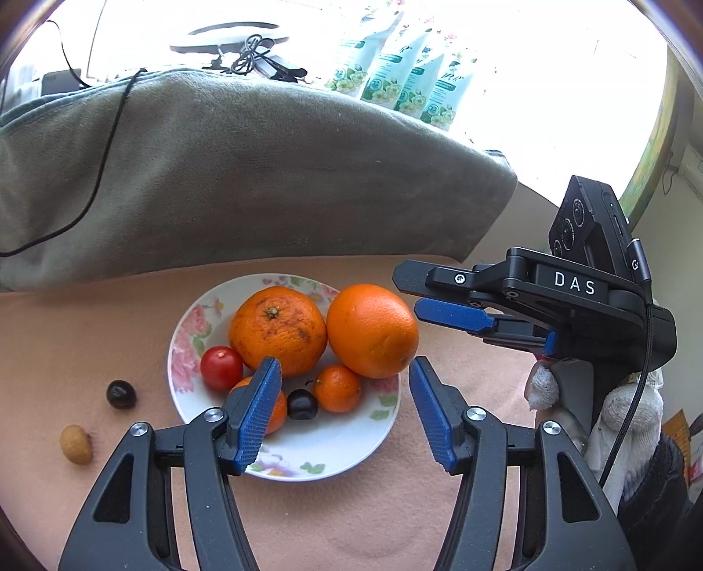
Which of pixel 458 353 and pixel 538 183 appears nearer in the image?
pixel 458 353

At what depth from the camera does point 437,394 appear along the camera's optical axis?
0.09 m

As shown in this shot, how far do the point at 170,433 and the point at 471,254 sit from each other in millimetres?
513

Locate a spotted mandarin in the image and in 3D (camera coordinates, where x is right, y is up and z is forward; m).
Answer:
(278, 330), at (-0.045, -0.025, 0.173)

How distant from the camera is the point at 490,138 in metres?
1.16

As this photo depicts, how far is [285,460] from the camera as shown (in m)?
0.14

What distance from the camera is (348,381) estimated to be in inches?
7.32

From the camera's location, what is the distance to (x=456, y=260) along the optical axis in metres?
0.44

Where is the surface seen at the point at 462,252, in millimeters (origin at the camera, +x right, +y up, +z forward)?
(194, 67, 424)

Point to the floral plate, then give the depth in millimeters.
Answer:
(193, 325), 186 millimeters

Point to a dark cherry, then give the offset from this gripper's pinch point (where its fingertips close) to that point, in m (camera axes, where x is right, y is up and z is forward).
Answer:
(302, 404), offset (-0.031, -0.045, 0.047)

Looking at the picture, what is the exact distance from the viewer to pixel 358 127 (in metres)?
0.20

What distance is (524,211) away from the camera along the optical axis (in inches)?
17.19

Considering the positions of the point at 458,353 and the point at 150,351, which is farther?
the point at 458,353

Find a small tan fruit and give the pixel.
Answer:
(76, 444)

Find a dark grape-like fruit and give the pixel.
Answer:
(121, 394)

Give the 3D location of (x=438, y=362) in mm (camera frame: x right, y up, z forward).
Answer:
(98, -75, 270)

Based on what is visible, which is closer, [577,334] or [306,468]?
[577,334]

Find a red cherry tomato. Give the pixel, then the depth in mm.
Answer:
[221,368], 160 mm

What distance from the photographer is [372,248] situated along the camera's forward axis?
34.1 cm

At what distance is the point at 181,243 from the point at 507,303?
24.7 centimetres

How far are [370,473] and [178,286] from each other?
0.23 metres
